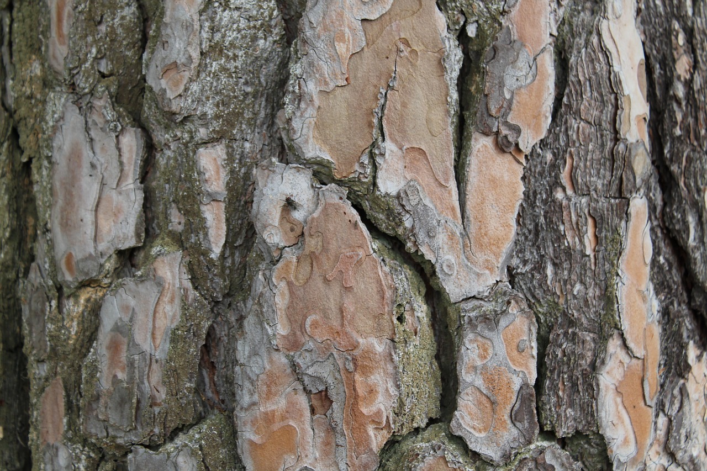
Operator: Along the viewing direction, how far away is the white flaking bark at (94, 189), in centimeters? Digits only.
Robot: 29.0
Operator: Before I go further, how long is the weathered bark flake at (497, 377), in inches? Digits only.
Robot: 2.7
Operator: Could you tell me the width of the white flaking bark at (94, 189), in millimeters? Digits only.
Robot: 38
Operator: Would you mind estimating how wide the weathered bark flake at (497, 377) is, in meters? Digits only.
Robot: 0.031
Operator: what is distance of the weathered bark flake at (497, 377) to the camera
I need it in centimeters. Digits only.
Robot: 27.7
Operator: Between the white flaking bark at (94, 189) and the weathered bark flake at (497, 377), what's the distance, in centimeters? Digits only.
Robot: 18.4
